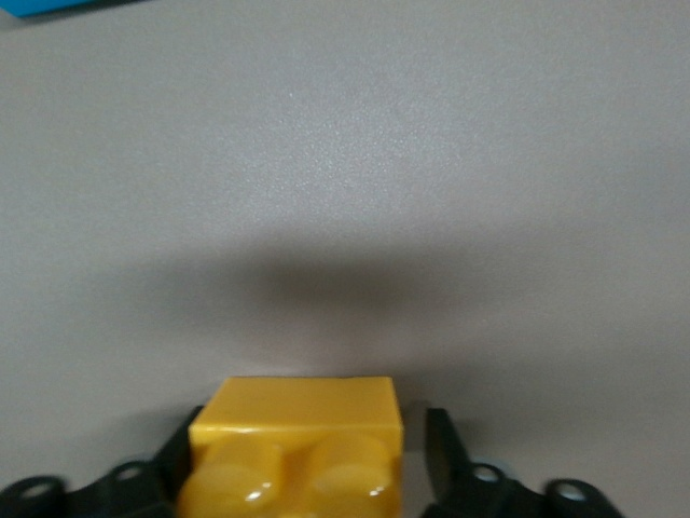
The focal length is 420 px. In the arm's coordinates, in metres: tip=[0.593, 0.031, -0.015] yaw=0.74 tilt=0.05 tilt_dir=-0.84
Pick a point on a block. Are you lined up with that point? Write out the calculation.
Block: at (297, 447)
Going straight down, the gripper lands at: (322, 421)
Offset right in the picture ≈ -0.004 m
Offset up in the picture ≈ 0.017 m, ignoring height (the point only appears below the landing spot because of the viewpoint)
Picture right, in the arm's axes = (cos(yaw), sin(yaw)) = (cos(0.74), sin(0.74)) = (0.738, 0.674)
Picture up, in the arm's axes = (-sin(yaw), cos(yaw)) = (-0.674, 0.738)
Move = offset right · picture right + offset up · picture up = -0.004 · (0.738, 0.674) + 0.017 · (-0.674, 0.738) = (-0.014, 0.010) m
Target = tip + move = (0.593, 0.031) + (-0.014, 0.010) = (0.579, 0.041) m
Distance to move = √((-0.014)² + 0.010²) = 0.017 m
Lined up (within 0.02 m)? 0.017 < 0.02, so yes
